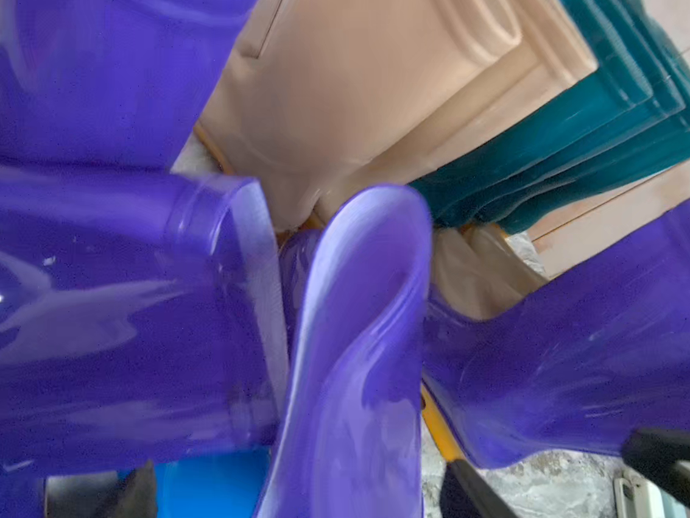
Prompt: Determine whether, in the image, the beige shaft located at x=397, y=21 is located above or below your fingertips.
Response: Above.

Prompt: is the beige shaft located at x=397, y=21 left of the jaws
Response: No.

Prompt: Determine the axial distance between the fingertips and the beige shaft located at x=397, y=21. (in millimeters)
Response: About 199 millimetres.

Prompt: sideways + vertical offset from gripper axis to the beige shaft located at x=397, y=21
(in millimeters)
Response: Right 56 millimetres, up 90 millimetres.

